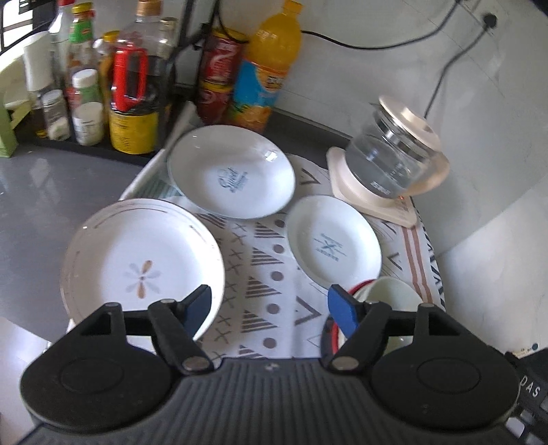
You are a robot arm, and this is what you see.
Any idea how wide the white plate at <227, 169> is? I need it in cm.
Best guess: 19.9 cm.

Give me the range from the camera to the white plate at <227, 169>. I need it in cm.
Close to 41.5 cm.

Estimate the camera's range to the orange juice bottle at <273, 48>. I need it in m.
0.316 m from the camera.

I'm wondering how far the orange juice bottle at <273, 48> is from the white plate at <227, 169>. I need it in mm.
Straight line: 213 mm.

